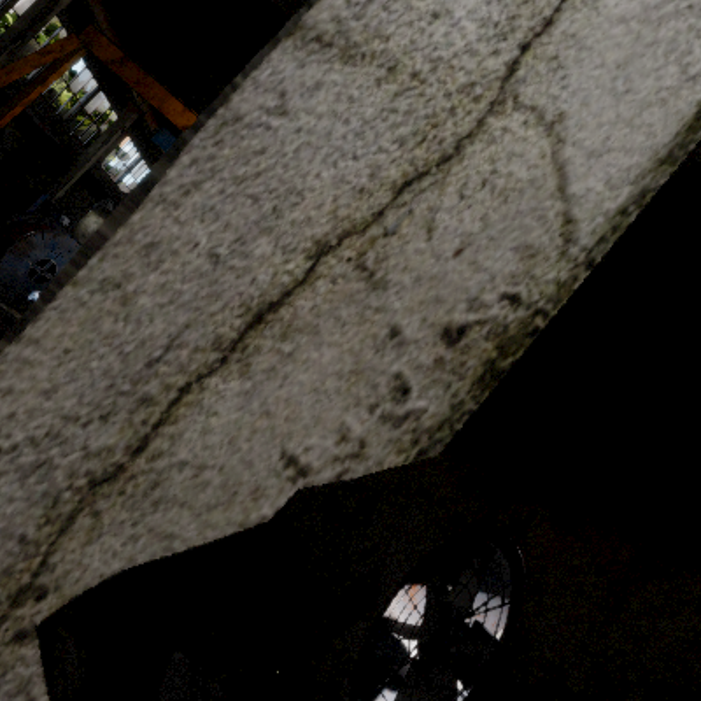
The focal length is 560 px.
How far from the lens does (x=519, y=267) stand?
67 cm

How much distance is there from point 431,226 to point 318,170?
0.15 m

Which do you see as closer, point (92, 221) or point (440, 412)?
point (440, 412)

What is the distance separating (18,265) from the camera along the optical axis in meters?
11.1

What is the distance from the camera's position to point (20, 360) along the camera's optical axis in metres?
0.58

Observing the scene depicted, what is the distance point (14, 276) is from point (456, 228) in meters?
13.0

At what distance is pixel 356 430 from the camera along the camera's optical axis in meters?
0.64

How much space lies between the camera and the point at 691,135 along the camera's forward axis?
2.31 ft

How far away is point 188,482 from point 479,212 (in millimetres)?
448

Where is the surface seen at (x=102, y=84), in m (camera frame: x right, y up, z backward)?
(-12.42, 13.36, -25.81)

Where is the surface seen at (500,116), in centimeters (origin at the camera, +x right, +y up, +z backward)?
(17, 28, -67)

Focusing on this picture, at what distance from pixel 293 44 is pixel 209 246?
0.85 ft

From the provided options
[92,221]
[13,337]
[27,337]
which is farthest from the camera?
[92,221]

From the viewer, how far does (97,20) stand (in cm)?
1770

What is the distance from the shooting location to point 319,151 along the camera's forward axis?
0.63m

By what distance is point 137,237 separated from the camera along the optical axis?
0.60 m

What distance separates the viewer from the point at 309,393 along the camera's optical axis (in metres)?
0.63

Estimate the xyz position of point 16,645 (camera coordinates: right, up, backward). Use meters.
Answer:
(-0.35, -0.31, -0.58)

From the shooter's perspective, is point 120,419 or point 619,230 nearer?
point 120,419

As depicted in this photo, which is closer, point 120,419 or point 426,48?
point 120,419

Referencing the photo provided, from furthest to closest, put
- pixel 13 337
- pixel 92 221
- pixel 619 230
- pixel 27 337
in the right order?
pixel 92 221, pixel 619 230, pixel 13 337, pixel 27 337
